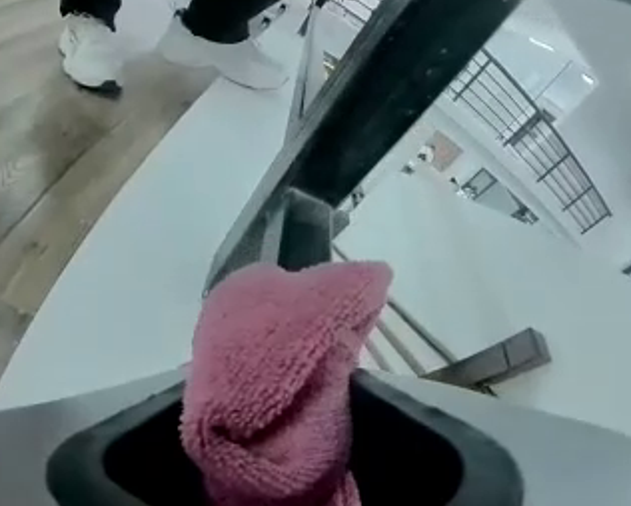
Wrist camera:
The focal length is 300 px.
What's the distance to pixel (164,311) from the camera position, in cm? 27.8 cm.
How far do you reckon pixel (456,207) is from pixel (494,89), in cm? 382.5 cm
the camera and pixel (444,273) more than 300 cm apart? no
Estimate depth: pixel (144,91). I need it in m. Its depth is about 0.574 m.
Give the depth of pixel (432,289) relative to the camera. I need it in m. 2.029 m from the camera.
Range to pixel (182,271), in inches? It's 12.3 in away.
